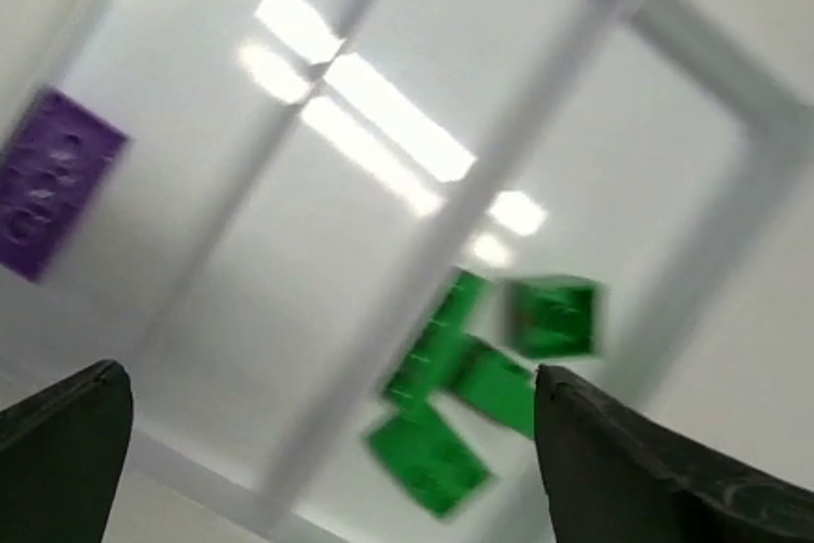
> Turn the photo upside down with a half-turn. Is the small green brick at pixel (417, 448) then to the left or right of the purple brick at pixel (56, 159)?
left
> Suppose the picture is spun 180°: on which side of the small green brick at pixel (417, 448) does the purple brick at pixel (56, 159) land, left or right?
right
